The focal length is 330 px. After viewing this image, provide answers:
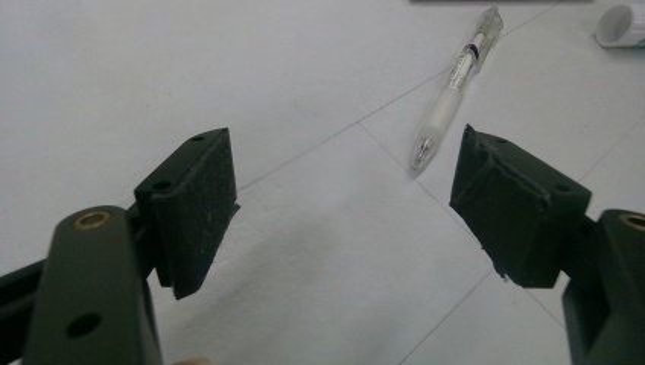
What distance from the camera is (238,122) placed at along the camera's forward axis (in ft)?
0.54

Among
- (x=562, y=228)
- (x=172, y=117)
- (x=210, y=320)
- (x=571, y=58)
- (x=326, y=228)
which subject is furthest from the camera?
(x=571, y=58)

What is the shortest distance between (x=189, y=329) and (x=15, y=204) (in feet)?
0.30

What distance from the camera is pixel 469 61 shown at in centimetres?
19.2

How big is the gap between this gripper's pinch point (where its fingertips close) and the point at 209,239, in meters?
0.04

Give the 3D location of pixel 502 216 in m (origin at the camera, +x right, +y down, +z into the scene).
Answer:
(0.047, 0.009, 0.086)

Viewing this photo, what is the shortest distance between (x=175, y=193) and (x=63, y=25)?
0.621 ft

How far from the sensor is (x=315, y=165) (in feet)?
0.51

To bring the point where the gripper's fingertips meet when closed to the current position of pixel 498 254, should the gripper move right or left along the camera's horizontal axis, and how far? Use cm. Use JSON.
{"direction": "right", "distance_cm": 4.3}

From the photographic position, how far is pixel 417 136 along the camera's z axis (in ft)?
0.56

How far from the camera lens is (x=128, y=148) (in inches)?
6.01

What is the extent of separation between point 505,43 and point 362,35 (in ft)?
0.31

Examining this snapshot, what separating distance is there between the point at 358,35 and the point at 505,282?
0.524 feet

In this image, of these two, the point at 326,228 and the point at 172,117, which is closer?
the point at 326,228

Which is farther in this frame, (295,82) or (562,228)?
(295,82)

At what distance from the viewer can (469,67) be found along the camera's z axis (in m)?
0.19

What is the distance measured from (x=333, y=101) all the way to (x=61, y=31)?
0.527 feet

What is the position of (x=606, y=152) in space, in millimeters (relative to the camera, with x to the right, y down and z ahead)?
(151, -16, 174)

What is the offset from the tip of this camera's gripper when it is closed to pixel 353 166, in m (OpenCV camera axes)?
(0.010, -0.003, 0.051)

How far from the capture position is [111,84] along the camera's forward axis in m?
0.17

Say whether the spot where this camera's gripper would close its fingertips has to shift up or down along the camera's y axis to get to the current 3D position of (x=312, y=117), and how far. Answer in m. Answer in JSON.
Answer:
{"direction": "up", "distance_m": 0.029}

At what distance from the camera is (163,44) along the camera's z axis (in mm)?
188

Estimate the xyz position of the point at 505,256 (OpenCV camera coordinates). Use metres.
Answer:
(0.048, 0.019, 0.086)

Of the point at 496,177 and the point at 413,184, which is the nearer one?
the point at 496,177

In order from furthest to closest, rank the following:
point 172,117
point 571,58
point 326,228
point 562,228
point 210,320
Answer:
1. point 571,58
2. point 172,117
3. point 326,228
4. point 210,320
5. point 562,228

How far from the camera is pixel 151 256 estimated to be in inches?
3.03

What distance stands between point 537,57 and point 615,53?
57mm
